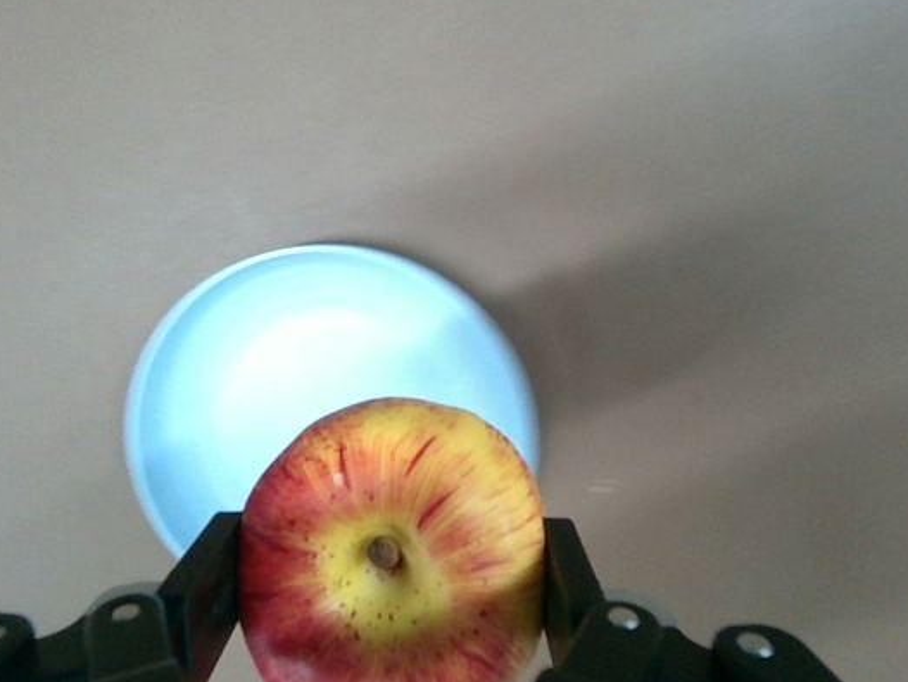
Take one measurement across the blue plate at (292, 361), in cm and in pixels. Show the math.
Real size ≈ 19.2 cm
Opposite edges: (124, 426), (504, 339)
Size in the image = √((504 − 124)² + (426 − 339)²) = 390 px
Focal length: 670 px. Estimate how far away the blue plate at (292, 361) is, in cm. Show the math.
Depth = focal length × real size / size in the image = 670 × 19.2 / 390 = 33.0 cm
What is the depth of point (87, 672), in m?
0.099
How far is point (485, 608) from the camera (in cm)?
12.9
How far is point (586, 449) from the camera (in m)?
0.353
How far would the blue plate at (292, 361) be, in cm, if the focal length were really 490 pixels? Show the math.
Depth = focal length × real size / size in the image = 490 × 19.2 / 390 = 24.1 cm
